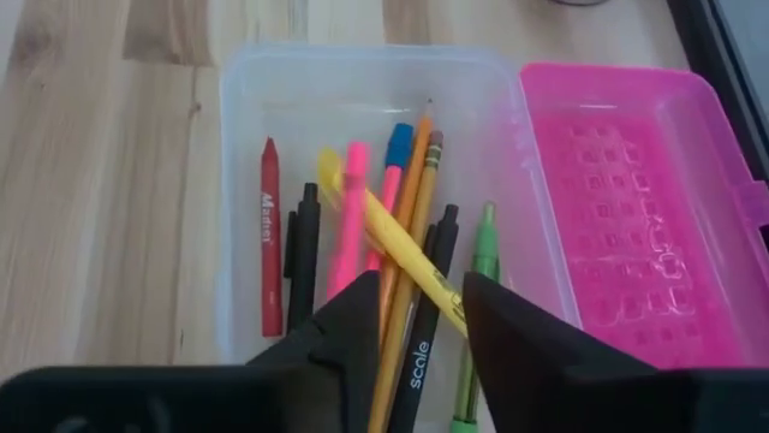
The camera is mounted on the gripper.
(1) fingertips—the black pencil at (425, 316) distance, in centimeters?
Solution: 6.2 centimeters.
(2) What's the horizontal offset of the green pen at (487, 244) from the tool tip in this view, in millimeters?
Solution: Right by 37 millimeters.
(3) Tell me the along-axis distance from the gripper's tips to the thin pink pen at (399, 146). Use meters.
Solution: 0.095 meters.
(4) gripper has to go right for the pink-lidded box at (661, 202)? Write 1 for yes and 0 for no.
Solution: 1
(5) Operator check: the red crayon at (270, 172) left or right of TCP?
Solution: Left.
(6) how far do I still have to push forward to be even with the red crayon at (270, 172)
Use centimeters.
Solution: 7.9 centimeters.
